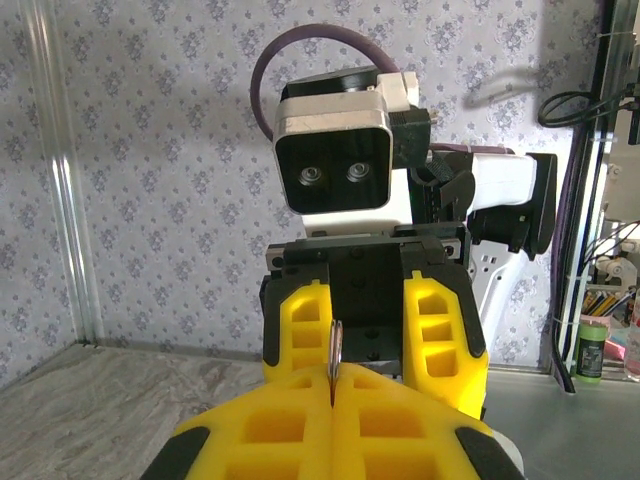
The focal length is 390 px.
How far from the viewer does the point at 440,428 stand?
63 mm

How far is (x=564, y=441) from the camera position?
0.591 metres

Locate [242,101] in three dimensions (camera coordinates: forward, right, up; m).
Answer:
(0.751, -0.158, 0.267)

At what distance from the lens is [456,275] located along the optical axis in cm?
15.5

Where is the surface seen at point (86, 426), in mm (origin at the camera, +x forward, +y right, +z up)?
(615, -378, -295)

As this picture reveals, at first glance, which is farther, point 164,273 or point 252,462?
point 164,273

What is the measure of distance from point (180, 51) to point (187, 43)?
0.021m

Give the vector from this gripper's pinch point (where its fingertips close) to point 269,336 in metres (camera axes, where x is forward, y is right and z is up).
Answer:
(0.050, -0.022, 0.000)

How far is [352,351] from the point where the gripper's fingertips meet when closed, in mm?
103

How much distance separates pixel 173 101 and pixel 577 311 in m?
0.861

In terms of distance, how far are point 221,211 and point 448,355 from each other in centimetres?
73.3

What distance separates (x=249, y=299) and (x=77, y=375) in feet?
1.165

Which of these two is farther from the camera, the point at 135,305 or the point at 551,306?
the point at 135,305

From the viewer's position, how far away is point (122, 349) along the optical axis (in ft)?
2.761

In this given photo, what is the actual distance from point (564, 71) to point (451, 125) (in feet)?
0.645

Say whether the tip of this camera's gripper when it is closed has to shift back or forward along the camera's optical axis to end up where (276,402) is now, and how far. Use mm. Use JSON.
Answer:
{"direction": "back", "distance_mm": 21}

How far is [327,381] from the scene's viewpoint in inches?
3.16

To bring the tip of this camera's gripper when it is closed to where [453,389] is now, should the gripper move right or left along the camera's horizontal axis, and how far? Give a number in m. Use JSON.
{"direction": "right", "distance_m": 0.040}

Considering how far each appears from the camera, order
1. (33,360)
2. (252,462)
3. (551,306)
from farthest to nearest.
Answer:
(33,360)
(551,306)
(252,462)

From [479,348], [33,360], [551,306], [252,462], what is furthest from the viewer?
[33,360]

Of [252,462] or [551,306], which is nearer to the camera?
[252,462]

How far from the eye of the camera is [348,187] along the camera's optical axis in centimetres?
15.7

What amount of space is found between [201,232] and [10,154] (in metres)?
0.373

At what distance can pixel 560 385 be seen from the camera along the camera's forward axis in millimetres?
720

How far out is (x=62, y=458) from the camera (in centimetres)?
55.5

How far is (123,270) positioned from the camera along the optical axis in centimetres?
88.5

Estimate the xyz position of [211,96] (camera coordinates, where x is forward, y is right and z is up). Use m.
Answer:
(0.757, -0.220, 0.279)
